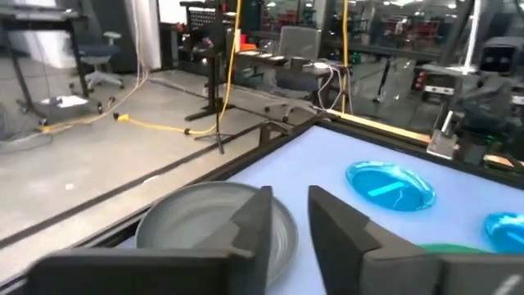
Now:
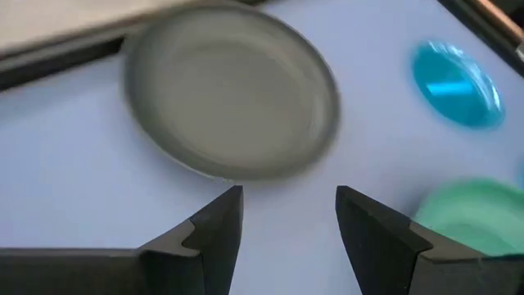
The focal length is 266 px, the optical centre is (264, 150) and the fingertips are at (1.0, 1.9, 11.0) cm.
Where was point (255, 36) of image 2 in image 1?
[222, 197]
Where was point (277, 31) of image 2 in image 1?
[236, 190]
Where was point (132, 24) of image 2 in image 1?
[144, 211]
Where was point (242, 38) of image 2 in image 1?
[214, 201]
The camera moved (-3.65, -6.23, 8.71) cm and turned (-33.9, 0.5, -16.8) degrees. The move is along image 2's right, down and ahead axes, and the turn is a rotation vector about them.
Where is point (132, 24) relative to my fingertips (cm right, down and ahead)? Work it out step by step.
Match in image 1: (144, 211)
Lens distortion: small
Corrected for the turn = (144, 211) rotated by (33.9, -0.5, 16.8) degrees = (142, 7)
Disparity in y = 7 - 24 = -17 px
Pixels from centre = 7 - 150 = -143 px
Depth = (focal length * move down - pixels from centre * move ahead) / disparity = (266 * (-6.23) - (-143) * 8.71) / (-17) = (-1657.18 - (-1245.53)) / (-17) = -411.65 / (-17) = 24.2 cm
Right of the camera: about -12.2 cm
Down from the camera: about -11.6 cm
From the fingertips = (right, down, depth) - fingertips = (-12.2, -11.6, 24.2) - (1.0, 1.9, 11.0) = (-13.2, -13.5, 13.2) cm
Would the fingertips close on that exact spot? no
